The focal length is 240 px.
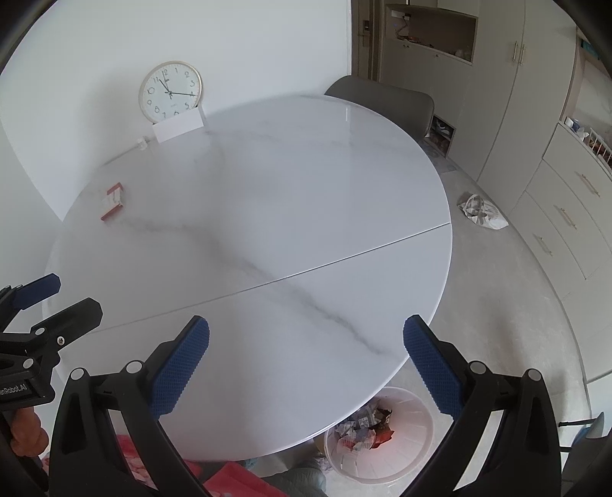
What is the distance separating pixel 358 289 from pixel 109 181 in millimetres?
883

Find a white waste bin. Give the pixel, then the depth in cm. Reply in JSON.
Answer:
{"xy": [382, 439], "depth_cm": 49.1}

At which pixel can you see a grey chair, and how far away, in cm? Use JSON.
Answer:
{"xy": [382, 101], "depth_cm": 71.5}

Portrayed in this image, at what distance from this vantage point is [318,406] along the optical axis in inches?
9.86

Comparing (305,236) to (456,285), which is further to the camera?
(456,285)

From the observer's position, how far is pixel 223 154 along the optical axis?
575 millimetres

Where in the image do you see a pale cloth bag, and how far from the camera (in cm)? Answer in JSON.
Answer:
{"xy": [484, 212], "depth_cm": 128.8}

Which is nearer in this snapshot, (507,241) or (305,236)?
(305,236)

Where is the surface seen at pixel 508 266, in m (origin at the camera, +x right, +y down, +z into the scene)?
(1.320, 0.092, 1.111)

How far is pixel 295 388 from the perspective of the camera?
10.45 inches

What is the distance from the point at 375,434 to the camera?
50.0 centimetres

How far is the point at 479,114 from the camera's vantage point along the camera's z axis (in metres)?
1.167

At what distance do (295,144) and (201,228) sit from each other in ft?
1.081

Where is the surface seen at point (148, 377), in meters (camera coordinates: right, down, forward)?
(-0.056, 0.045, 0.061)

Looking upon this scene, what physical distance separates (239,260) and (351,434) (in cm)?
55.4

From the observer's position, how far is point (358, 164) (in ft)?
1.672

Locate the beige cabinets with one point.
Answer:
(536, 114)

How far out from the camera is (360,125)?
0.628 meters

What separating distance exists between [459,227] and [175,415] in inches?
65.53

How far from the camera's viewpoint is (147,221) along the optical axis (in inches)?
17.86
